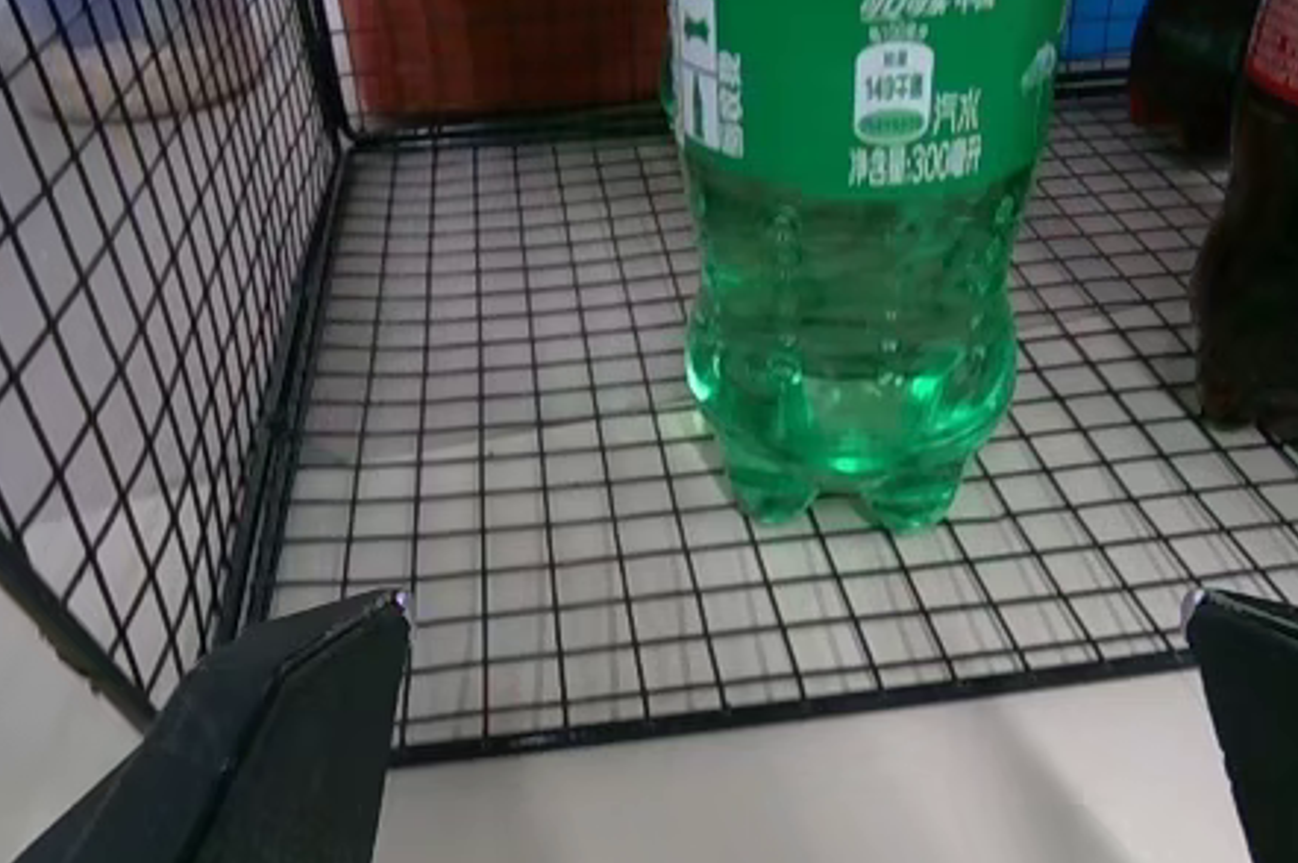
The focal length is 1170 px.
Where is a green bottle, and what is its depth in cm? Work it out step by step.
Location: (870, 192)
Edge pixels: (691, 198), (1023, 198)
Span in the image = 1023 - 691 = 332 px
True span ≈ 5.2 cm
Distance = focal length × true span / span in the image = 1170 × 5.2 / 332 = 18.3 cm
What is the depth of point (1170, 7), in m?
0.331
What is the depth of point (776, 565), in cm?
21.9
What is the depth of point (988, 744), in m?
0.191
